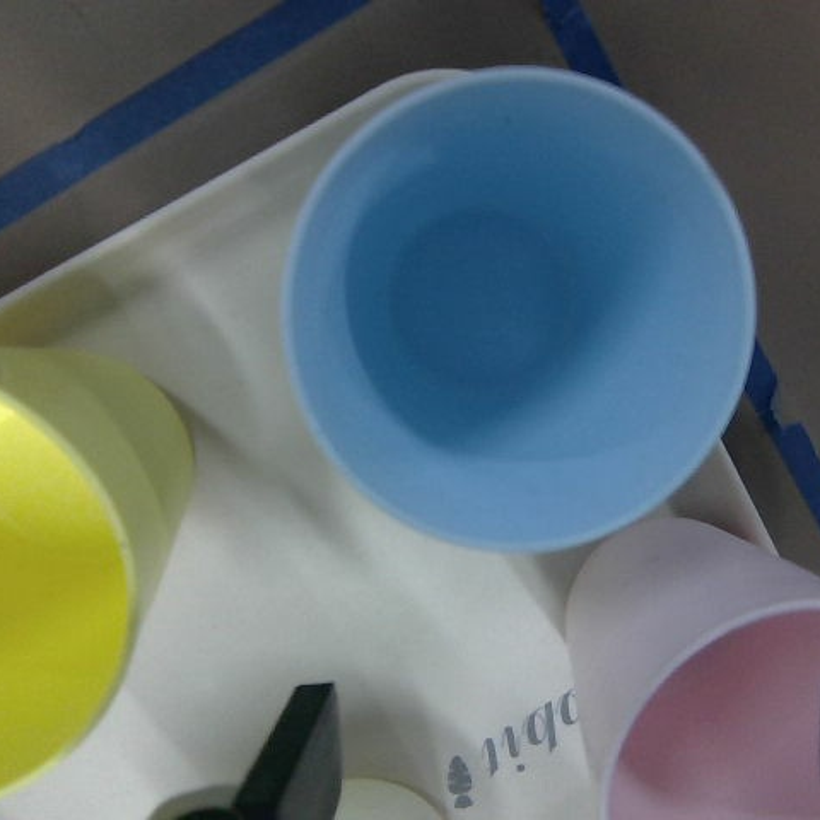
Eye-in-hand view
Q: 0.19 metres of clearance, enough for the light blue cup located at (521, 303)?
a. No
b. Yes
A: b.
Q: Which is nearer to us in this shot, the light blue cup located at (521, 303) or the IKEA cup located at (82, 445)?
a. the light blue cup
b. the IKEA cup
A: b.
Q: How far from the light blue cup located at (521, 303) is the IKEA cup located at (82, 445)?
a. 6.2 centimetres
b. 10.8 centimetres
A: b.
